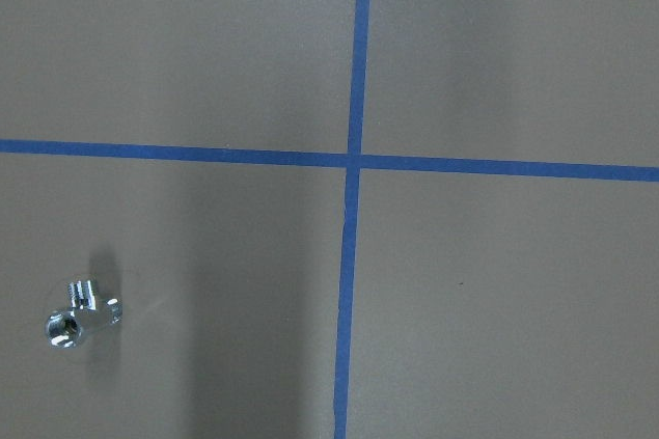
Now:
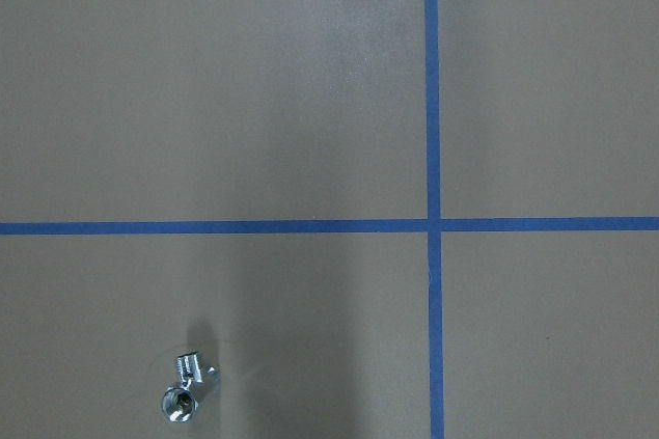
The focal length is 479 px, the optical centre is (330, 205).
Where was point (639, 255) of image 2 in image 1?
[562, 204]
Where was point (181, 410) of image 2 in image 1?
[66, 336]
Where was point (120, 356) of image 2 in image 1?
[18, 282]
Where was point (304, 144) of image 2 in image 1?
[223, 68]
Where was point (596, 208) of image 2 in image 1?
[521, 152]
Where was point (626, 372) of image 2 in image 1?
[538, 322]
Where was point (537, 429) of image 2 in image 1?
[443, 375]
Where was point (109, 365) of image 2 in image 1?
[6, 291]
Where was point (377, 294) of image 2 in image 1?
[289, 230]
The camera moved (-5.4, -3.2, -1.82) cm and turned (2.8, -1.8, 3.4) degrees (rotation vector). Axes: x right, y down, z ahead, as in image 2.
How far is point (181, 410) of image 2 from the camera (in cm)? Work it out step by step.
Same point in image 1: (66, 336)
Lens distortion: small
Without the rotation = (66, 336) rotated by (-2.8, 1.8, -3.4) degrees = (90, 374)
Parallax in x = 90 − 181 = -91 px
Pixels from centre = 90 − 330 = -240 px
Depth = (focal length × move right − pixels from centre × move ahead) / parallax = (479 × (-5.4) − (-240) × (-1.82)) / (-91) = (-2586.6 − 436.8) / (-91) = -3023.4 / (-91) = 33.2 cm
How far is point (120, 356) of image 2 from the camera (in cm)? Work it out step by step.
Same point in image 1: (18, 282)
Lens distortion: small
Without the rotation = (18, 282) rotated by (-2.8, 1.8, -3.4) degrees = (42, 322)
Parallax in x = 42 − 120 = -78 px
Pixels from centre = 42 − 330 = -288 px
Depth = (focal length × move right − pixels from centre × move ahead) / parallax = (479 × (-5.4) − (-288) × (-1.82)) / (-78) = (-2586.6 − 524.16) / (-78) = -3110.76 / (-78) = 39.9 cm
